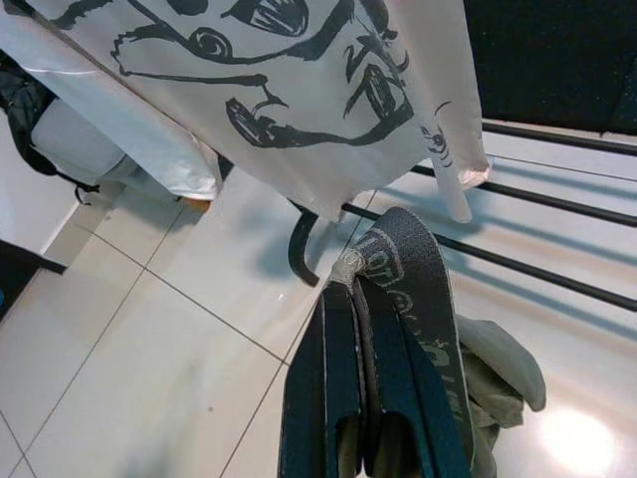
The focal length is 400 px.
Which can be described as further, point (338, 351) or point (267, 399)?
point (267, 399)

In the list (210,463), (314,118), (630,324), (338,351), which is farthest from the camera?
(210,463)

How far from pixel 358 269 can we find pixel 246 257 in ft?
2.986

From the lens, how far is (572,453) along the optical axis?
0.555 metres

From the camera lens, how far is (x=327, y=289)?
101 millimetres

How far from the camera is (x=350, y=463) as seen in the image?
0.226 ft

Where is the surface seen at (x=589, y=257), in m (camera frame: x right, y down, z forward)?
(0.448, 0.039, 0.651)

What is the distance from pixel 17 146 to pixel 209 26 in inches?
37.37

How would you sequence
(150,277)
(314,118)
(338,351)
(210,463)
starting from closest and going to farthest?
(338,351) → (314,118) → (210,463) → (150,277)

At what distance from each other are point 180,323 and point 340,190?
602 mm

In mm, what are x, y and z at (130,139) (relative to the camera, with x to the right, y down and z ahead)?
(-202, -102, 436)

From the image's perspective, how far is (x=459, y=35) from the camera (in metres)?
0.363

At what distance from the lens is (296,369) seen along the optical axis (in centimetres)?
7.9

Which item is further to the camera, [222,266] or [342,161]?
[222,266]

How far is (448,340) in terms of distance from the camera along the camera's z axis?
0.368 feet

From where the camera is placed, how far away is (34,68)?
1.179 ft

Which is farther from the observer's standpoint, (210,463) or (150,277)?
(150,277)

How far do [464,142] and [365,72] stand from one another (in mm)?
169

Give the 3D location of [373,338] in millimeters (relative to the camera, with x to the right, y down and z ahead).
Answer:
(12, 21, 81)

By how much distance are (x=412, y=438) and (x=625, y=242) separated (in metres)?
0.749

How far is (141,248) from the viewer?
1200mm

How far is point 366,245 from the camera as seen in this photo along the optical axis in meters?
0.114

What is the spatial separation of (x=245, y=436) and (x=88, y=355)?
57.7cm
